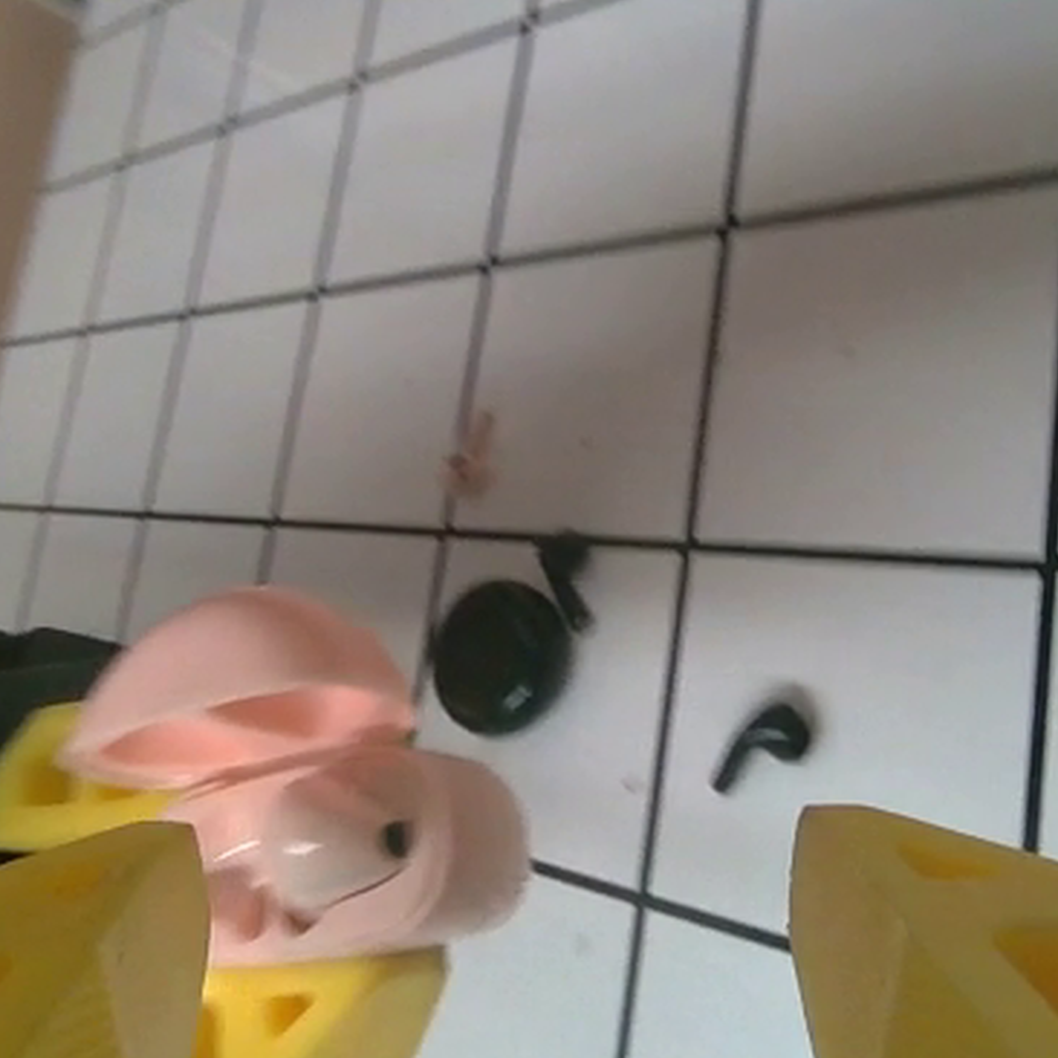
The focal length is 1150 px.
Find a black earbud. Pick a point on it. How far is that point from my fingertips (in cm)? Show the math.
Where the fingertips would meet: at (492, 875), depth ≈ 9.3 cm
Black earbud: at (764, 738), depth ≈ 29.8 cm
Ahead = object depth − fingertip depth = 29.8 − 9.3 = 20.5 cm
Right of the fingertips ≈ 7.5 cm
Down from the fingertips ≈ 4.0 cm
Straight-line distance = √(ahead² + right² + down²) = √(20.5² + 7.5² + 4.0²) = 22.2 cm
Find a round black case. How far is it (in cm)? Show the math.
Pixel: (504, 660)
Edge pixels: (445, 711), (554, 603)
Size in pixels = √((554 − 445)² + (711 − 603)²) = 153 px
Physical size ≈ 4.9 cm
Depth = focal length × physical size ÷ size in pixels = 1150 × 4.9 ÷ 153 = 36.8 cm
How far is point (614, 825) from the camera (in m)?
0.33
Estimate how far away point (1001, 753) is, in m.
0.27
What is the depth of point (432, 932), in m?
0.12
